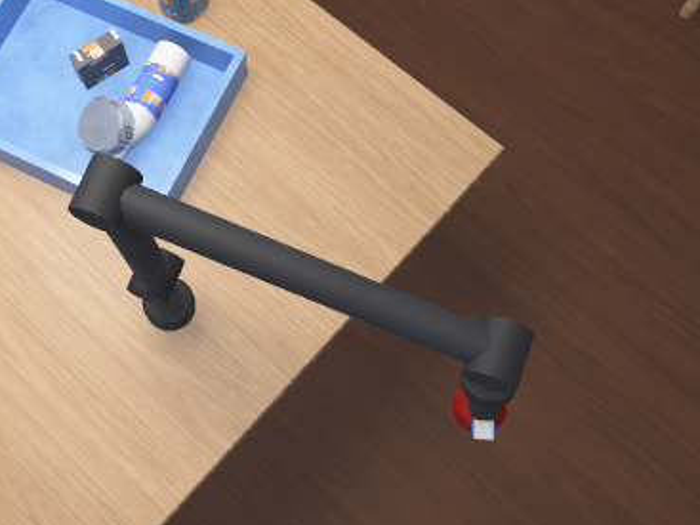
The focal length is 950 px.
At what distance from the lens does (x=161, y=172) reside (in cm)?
144.5

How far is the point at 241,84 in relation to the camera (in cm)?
149.1

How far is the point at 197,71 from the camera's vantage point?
149.8 cm

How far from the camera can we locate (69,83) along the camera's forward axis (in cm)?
147.9

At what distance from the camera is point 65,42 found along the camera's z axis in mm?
1499

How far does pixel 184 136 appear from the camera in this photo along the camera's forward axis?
57.66 inches

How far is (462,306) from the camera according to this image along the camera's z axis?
6.709 ft

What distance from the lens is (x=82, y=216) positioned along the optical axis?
0.946m

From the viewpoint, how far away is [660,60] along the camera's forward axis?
224.0cm
